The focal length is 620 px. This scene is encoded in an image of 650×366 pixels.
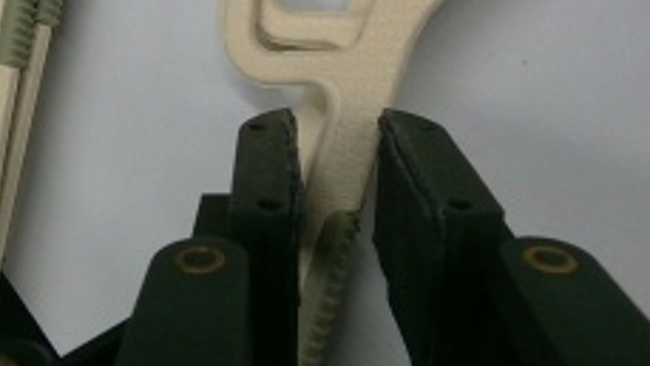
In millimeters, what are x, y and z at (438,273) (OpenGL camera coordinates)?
(13, -11, -75)

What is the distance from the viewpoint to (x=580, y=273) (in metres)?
0.070

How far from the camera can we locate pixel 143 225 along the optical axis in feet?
0.423

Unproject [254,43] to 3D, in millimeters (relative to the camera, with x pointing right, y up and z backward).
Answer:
(-13, 25, -107)

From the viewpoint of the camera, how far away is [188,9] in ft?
0.435

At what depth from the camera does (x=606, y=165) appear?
0.111 meters

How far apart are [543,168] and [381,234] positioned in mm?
37

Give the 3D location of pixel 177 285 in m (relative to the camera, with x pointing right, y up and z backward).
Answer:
(-0.016, -0.011, -0.066)

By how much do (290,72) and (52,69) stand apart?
0.210ft

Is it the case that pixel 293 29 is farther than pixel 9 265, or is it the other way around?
pixel 9 265

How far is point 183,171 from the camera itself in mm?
128

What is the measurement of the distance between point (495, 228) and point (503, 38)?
0.056 metres

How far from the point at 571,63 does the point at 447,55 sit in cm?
2.5

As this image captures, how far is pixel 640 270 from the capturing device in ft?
0.355

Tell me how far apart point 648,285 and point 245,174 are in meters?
0.071

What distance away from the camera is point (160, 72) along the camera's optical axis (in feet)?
0.434

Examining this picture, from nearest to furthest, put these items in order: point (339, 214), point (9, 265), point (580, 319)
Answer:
1. point (580, 319)
2. point (339, 214)
3. point (9, 265)

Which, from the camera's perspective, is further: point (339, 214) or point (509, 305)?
point (339, 214)

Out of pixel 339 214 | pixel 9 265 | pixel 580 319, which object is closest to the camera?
pixel 580 319

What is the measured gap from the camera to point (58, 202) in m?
0.133

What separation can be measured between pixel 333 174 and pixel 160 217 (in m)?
0.047

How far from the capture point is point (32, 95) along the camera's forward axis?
128mm

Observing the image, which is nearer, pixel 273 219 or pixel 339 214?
pixel 273 219
